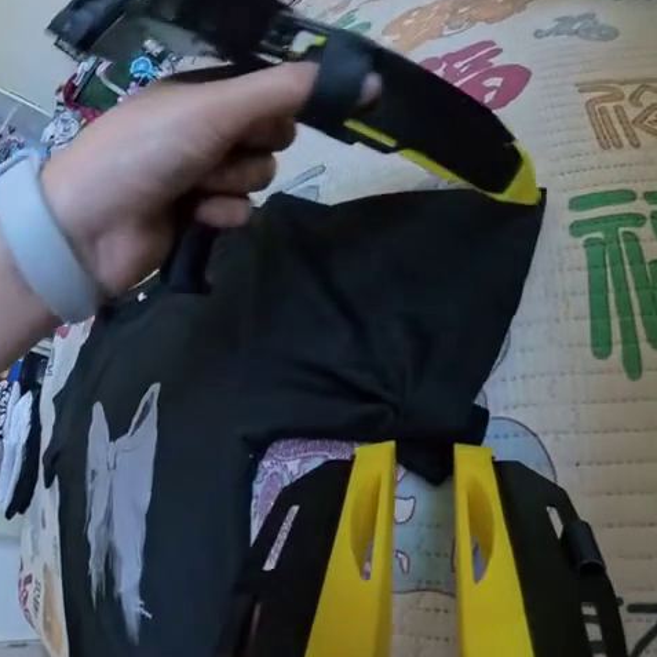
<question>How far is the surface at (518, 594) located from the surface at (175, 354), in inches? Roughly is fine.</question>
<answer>13 in.</answer>
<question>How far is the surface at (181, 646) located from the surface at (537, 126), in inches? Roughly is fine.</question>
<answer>17 in.</answer>
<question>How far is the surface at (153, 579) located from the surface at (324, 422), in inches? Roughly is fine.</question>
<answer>8 in.</answer>
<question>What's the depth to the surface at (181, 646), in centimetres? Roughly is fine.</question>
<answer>22 cm.</answer>
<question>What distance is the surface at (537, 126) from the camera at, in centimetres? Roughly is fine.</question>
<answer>20 cm.</answer>
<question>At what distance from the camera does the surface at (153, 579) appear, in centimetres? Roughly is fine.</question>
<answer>26 cm.</answer>
